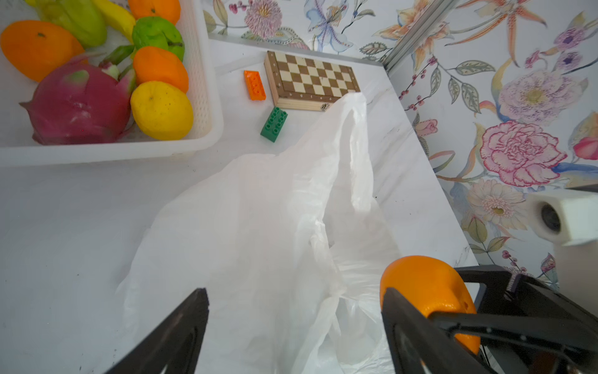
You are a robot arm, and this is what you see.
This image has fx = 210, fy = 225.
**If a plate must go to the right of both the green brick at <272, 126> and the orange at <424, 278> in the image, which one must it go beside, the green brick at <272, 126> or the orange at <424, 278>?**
the orange

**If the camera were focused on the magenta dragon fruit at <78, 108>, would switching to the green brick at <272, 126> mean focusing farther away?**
yes

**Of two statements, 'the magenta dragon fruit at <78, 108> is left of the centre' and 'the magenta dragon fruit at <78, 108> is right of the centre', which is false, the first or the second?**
the second

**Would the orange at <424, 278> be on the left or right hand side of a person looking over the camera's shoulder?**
right

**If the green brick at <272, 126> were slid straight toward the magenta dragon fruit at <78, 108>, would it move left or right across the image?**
left

